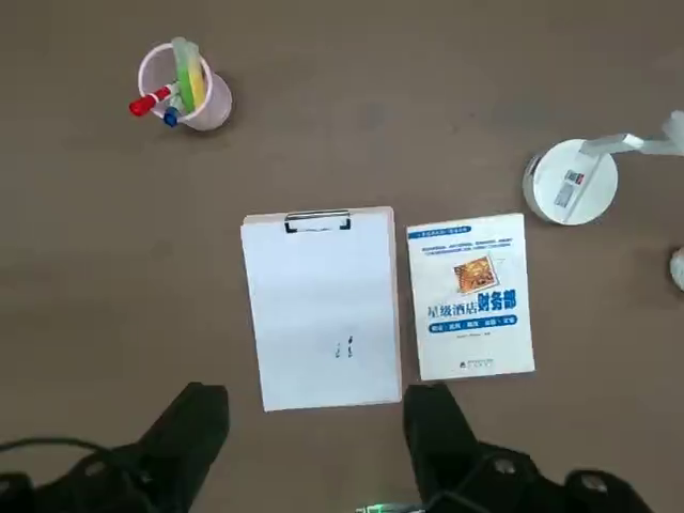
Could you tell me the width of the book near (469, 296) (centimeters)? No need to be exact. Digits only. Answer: 17
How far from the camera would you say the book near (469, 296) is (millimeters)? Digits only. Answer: 613
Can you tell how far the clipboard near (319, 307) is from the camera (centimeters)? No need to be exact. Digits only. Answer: 63
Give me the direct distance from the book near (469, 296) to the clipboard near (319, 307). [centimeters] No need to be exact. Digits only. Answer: 23
